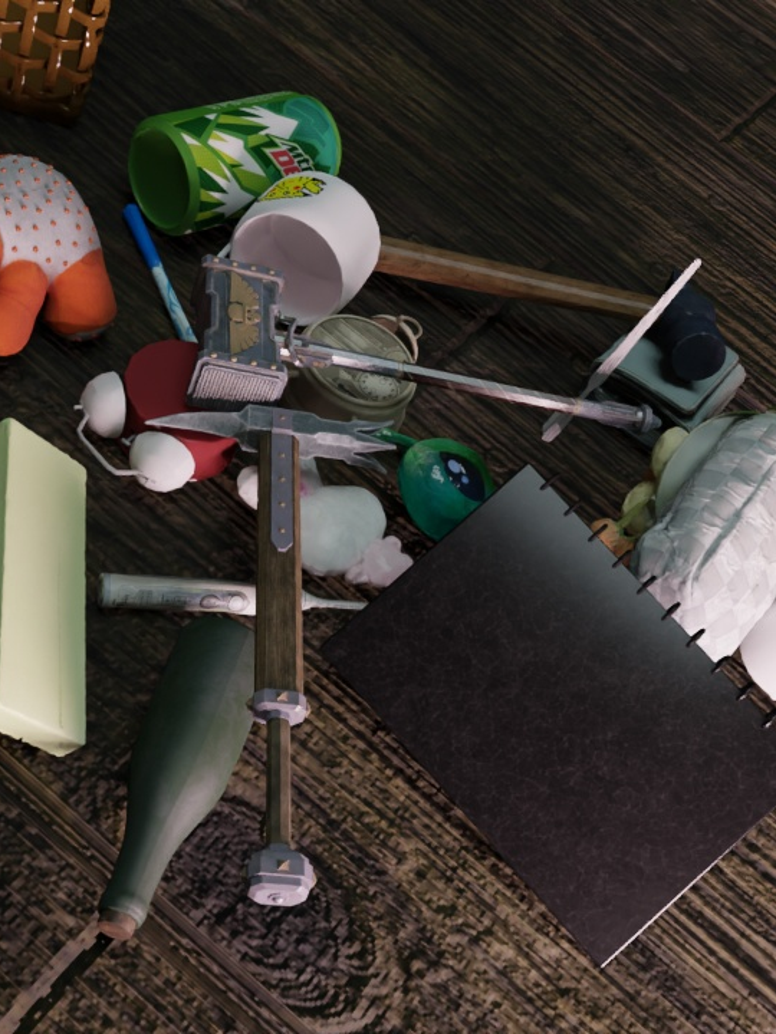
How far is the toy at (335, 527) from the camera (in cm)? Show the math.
Edge pixels: (255, 467), (365, 586)
True size across the view ≈ 10.1 cm
Apparent size = √((365 - 255)² + (586 - 467)²) = 162 px
Focal length ≈ 1320 px
Depth = focal length · true size / apparent size = 1320 · 10.1 / 162 = 82.3 cm
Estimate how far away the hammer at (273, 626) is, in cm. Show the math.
Edge pixels: (203, 412), (301, 904)
True size across the view ≈ 26.4 cm
Apparent size = √((301 - 203)² + (904 - 412)²) = 502 px
Depth = focal length · true size / apparent size = 1320 · 26.4 / 502 = 69.4 cm
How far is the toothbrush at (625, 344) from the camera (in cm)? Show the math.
Edge pixels: (698, 259), (541, 440)
True size across the view ≈ 16.4 cm
Apparent size = √((698 - 541)² + (440 - 259)²) = 240 px
Depth = focal length · true size / apparent size = 1320 · 16.4 / 240 = 90.2 cm
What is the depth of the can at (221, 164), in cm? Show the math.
Edge pixels: (129, 181), (340, 134)
True size across the view ≈ 15.8 cm
Apparent size = √((340 - 129)² + (181 - 134)²) = 216 px
Depth = focal length · true size / apparent size = 1320 · 15.8 / 216 = 96.6 cm
